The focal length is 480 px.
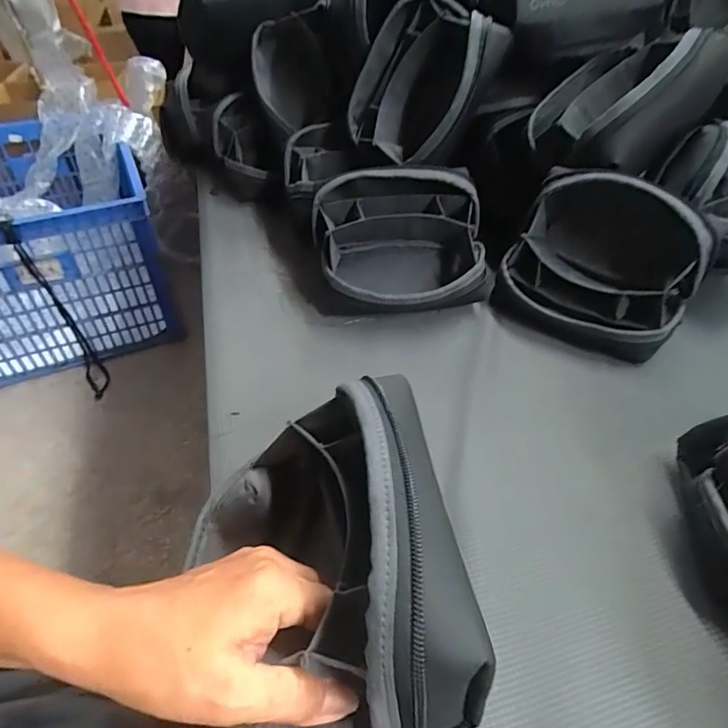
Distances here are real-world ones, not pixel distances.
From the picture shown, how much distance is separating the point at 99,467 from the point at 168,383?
1.096ft

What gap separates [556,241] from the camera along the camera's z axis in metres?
0.506

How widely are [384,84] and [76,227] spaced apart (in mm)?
1307

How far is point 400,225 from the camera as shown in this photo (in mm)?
485

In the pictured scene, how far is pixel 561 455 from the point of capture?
39.9 cm

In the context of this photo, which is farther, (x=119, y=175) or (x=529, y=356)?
(x=119, y=175)

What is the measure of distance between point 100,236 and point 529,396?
151.4cm

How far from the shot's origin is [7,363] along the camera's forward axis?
1619mm

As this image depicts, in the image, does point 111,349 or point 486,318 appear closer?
point 486,318

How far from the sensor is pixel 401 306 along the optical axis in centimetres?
45.9

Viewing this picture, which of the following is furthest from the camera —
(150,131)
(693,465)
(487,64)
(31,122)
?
(31,122)

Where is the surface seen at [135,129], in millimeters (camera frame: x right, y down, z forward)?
(-950, -977, 2012)

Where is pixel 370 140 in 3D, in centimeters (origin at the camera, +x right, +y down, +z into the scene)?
(0.7, -24.7, 53.3)

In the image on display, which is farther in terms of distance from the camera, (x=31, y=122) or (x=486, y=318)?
(x=31, y=122)

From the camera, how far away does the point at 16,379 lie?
5.458 ft

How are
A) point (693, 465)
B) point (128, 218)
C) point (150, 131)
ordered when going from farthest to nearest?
point (150, 131) > point (128, 218) > point (693, 465)

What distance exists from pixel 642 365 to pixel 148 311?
1.629 m

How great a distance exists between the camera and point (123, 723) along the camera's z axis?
340 millimetres

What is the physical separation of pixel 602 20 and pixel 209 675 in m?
0.636

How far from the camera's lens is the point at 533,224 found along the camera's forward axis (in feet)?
1.548

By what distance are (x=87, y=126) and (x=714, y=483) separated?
2549mm

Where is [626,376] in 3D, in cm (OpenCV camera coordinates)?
(23.8, 1.1, 43.9)

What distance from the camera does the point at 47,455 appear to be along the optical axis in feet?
4.787
